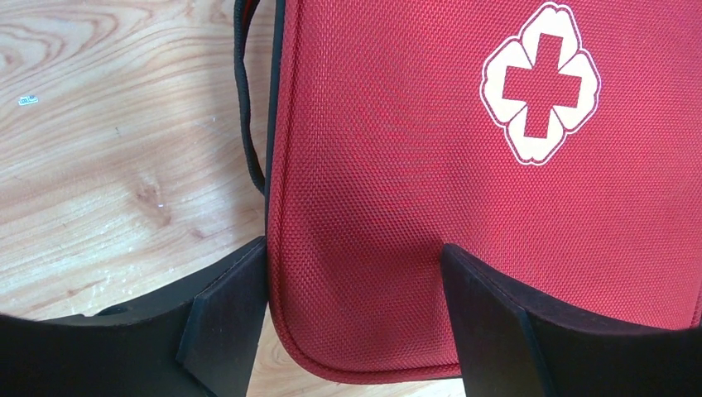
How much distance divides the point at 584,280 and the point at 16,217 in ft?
0.961

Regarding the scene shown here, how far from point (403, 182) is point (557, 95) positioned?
79mm

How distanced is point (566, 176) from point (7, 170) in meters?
0.281

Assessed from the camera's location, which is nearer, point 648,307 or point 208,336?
point 208,336

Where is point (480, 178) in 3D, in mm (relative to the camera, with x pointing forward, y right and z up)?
(144, 50, 10)

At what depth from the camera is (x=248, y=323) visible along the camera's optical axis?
11.8cm

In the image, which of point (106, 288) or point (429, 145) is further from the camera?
point (106, 288)

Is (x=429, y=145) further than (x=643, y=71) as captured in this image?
No

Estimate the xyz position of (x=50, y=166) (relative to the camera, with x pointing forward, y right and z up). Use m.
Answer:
(0.193, -0.168, 0.020)

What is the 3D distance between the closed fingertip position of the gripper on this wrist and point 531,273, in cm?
7.7

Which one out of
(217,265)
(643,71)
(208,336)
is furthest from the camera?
(643,71)

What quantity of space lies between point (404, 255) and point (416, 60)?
73 mm

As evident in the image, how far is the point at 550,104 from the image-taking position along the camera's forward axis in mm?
150

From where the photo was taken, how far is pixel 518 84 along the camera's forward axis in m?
0.145

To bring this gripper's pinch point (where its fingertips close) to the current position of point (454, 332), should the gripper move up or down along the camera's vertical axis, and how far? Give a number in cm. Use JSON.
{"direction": "down", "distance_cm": 2.8}

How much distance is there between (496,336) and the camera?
0.292 feet

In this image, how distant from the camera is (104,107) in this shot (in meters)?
0.195

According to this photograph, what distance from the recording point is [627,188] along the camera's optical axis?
0.163m

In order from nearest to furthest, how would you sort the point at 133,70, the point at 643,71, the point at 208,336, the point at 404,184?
the point at 208,336 < the point at 404,184 < the point at 643,71 < the point at 133,70

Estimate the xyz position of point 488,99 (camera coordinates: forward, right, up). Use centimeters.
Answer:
(14.2, 5.3, 4.1)

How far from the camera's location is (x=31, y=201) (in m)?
0.193

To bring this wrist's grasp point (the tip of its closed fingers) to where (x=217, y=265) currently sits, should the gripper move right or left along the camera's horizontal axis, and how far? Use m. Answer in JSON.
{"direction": "left", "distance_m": 0.042}

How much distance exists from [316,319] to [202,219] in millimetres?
117

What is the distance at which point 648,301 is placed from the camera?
0.171m

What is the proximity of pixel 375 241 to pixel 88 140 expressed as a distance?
0.174m

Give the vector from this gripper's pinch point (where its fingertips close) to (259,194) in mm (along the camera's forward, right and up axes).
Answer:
(69, -59, 23)

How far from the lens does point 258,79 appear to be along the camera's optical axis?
0.210m
